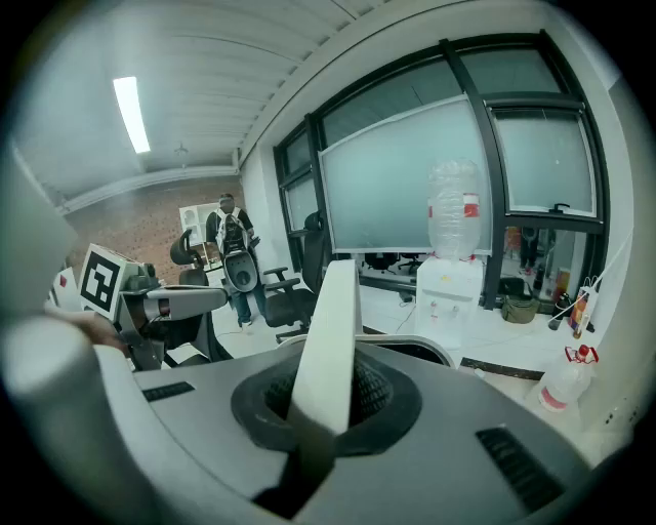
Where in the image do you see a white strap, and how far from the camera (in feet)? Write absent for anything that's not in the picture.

330,339, 0.3 ft

